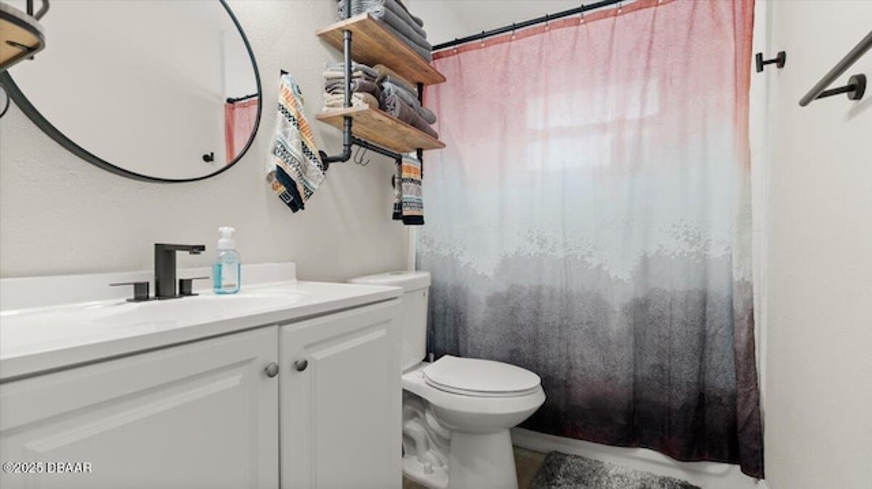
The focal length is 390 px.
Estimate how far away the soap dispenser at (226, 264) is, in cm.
108.5
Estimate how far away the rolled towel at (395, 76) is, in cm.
169.2
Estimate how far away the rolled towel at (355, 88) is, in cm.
151.2
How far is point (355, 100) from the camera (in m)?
1.495
